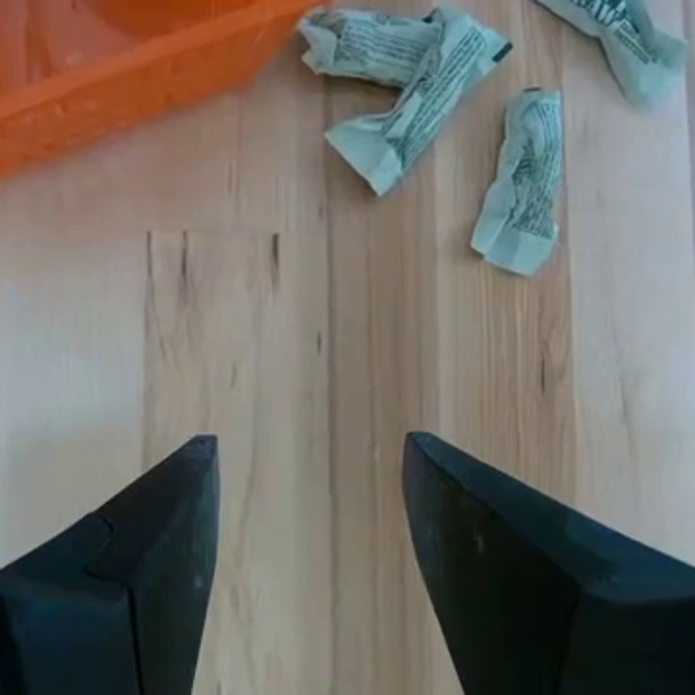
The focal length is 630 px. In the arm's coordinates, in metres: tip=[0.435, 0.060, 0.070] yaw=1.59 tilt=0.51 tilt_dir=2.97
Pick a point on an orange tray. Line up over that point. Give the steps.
Orange tray: at (165, 56)
Spot straight below the gripper: (272, 457)
Error right in the picture: about -0.029 m
Error up in the picture: about 0.083 m
Picture right, in the arm's axes = (cos(yaw), sin(yaw)) = (cos(1.59), sin(1.59)) = (-0.019, 1.000)
Picture up, in the arm's axes = (-sin(yaw), cos(yaw)) = (-1.000, -0.019)
Move = error right * picture right + error up * picture up = -0.029 * (-0.019, 1.000) + 0.083 * (-1.000, -0.019) = (-0.082, -0.031) m
Goal = tip + move = (0.435, 0.060) + (-0.082, -0.031) = (0.353, 0.029) m
Length of the move = sqrt((-0.082)^2 + (-0.031)^2) = 0.088 m
Already lined up (within 0.02 m)? 0.088 >= 0.02, so no
